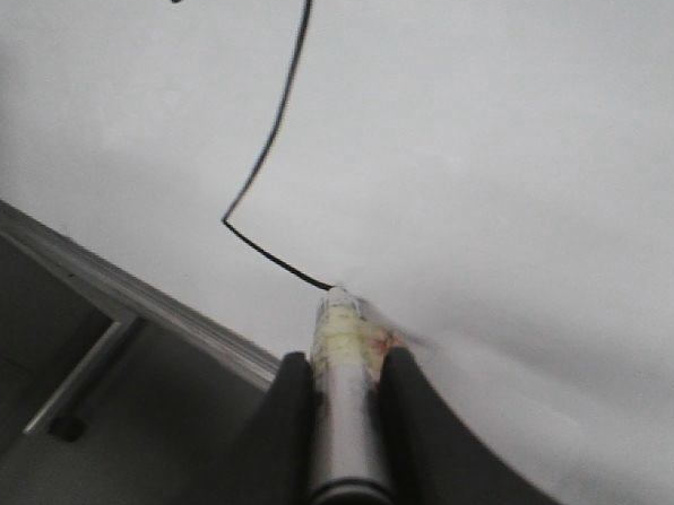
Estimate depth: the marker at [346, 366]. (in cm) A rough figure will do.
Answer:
I'd say 11 centimeters.
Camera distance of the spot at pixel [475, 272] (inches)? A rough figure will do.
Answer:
Roughly 7 inches.
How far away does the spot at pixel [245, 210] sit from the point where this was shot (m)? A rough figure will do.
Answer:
Close to 0.22 meters.
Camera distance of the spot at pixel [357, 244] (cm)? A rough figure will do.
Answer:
Estimated at 20 centimeters.
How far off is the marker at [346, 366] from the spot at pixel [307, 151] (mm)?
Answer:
Somewhere around 99 millimeters.
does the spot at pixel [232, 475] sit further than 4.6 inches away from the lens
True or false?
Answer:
False
